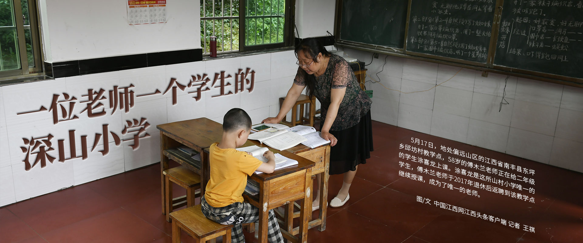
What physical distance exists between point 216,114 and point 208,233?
255cm

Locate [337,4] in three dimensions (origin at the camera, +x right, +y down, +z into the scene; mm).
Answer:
(599, -1527, 6000)

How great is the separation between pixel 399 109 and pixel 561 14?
2143 millimetres

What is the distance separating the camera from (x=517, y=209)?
386cm

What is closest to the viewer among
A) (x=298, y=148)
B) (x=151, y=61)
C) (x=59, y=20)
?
(x=298, y=148)

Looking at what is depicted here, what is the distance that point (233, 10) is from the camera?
16.2ft

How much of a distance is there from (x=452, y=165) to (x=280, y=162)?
2720mm

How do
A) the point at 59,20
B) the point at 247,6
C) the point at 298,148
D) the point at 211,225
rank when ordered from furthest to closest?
the point at 247,6 → the point at 59,20 → the point at 298,148 → the point at 211,225

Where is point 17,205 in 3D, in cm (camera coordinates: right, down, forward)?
(-213, 65, 358)

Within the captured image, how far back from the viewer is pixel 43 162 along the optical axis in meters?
3.68

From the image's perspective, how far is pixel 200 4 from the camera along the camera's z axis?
455 cm

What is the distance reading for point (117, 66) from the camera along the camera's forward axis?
3959 mm

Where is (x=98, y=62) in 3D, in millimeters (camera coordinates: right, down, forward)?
(-1598, -487, 3826)

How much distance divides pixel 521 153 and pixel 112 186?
4183mm

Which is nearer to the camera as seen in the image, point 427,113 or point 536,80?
point 536,80

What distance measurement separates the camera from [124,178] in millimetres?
4145

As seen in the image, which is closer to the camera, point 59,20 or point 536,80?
point 59,20

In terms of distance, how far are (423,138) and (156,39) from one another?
10.8 feet

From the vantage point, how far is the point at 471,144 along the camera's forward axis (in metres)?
5.39

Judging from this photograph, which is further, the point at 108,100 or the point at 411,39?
the point at 411,39

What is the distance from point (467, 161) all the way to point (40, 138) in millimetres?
4037

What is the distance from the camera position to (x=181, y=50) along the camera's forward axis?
4410 mm

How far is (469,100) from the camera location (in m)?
5.29
